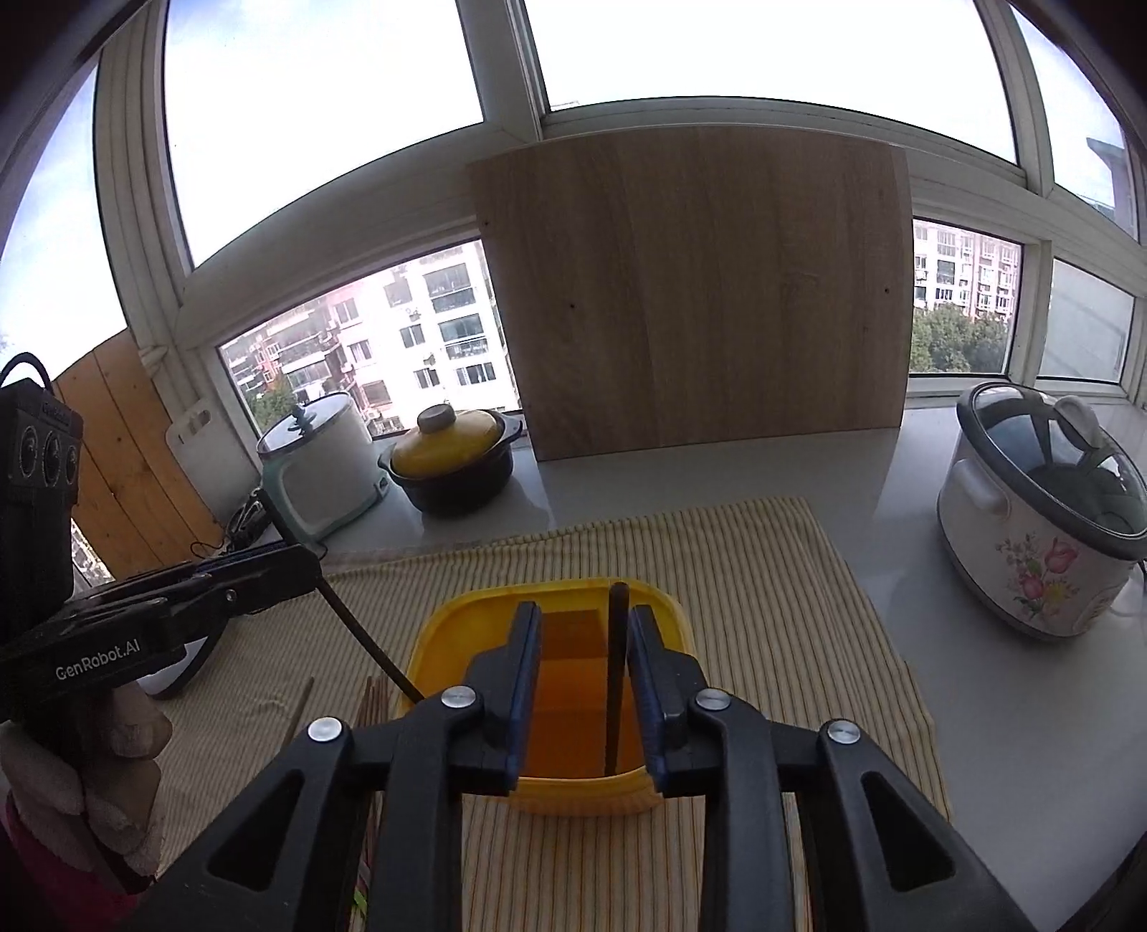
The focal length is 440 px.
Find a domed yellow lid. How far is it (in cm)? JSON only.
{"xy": [444, 441], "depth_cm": 50.7}
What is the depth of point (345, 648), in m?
0.395
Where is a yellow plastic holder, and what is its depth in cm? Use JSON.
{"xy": [559, 781], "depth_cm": 15.2}
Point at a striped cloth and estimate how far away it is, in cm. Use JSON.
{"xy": [786, 629], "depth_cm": 33.1}
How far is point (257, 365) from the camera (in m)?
0.640
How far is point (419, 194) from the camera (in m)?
0.429
